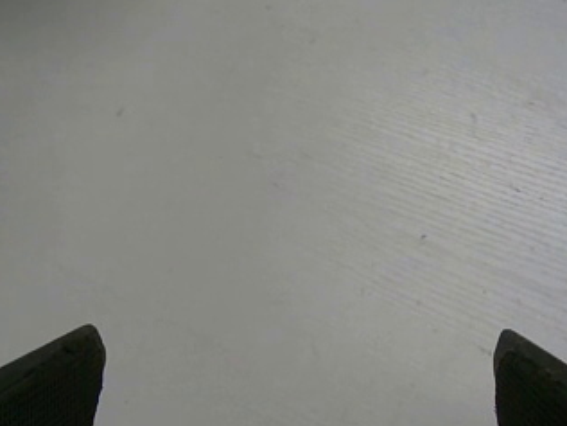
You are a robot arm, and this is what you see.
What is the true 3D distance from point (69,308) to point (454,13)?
That's roughly 0.306 m.
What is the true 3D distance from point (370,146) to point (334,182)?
That's roughly 0.031 m.
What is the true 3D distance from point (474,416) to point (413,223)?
That's roughly 0.114 m.
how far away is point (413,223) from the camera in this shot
Its depth is about 0.406 m.
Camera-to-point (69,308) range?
0.460 m from the camera.
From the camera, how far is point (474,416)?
Estimated at 0.369 m.
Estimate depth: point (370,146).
Roughly 0.427 m from the viewpoint.
